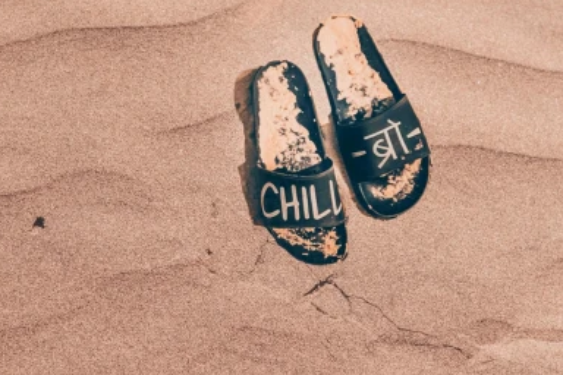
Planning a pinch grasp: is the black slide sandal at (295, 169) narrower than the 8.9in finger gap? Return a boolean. True
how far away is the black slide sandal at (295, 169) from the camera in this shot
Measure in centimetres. From where the picture was taken, the black slide sandal at (295, 169) is about 119.4cm away.
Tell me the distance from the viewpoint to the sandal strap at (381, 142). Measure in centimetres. From where the picture was taken, the sandal strap at (381, 142) is about 120.0cm away.
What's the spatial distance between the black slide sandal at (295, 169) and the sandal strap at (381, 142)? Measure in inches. Between the black slide sandal at (295, 169) and the sandal strap at (381, 142), the distance is 4.4in.
